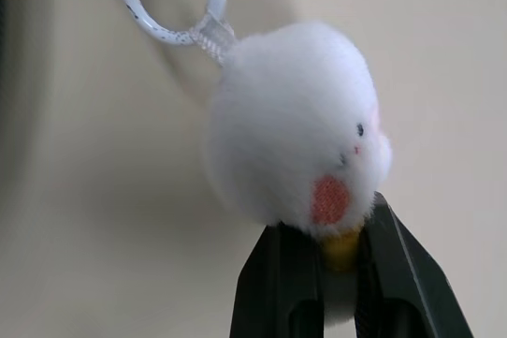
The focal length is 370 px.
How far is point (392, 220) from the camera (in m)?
0.072
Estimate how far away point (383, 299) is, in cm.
6.1
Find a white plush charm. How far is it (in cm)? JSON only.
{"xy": [289, 124], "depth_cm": 6.5}
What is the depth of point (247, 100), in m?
0.068
